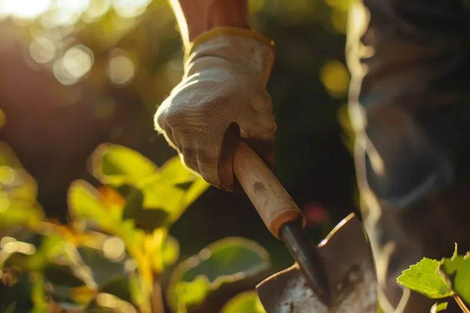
Can you estimate how wide the shovel actually is, in cm? Leave out the unit.

11.8

how long is the glove cuff at (231, 51)
(Unit: cm) Leave out the unit.

9.5

how wide the wooden handle at (265, 189) is, in cm? Leave out the unit.

3.3

Determine the physical width of the white knit glove at (221, 103). (Unit: cm) Leave out the unit.

10.6

